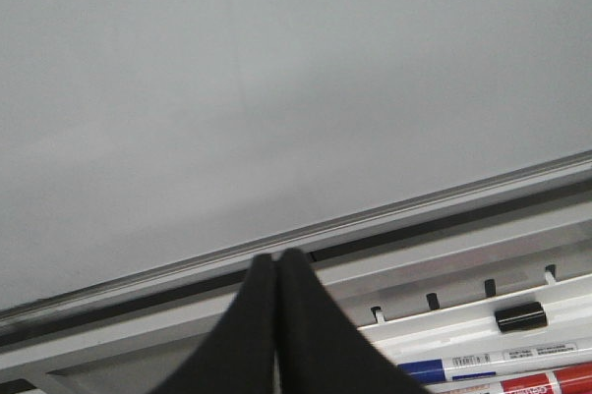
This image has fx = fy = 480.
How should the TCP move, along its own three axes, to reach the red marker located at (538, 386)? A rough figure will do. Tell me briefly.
The fingertips need to go 158 mm right, 164 mm down and 127 mm forward.
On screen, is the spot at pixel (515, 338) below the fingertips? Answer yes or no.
Yes.
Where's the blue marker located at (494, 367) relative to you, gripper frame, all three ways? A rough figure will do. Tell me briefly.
139 mm right, 166 mm down and 144 mm forward from the fingertips.
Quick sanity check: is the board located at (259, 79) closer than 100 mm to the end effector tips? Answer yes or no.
no
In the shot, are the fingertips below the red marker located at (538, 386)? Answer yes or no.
No.
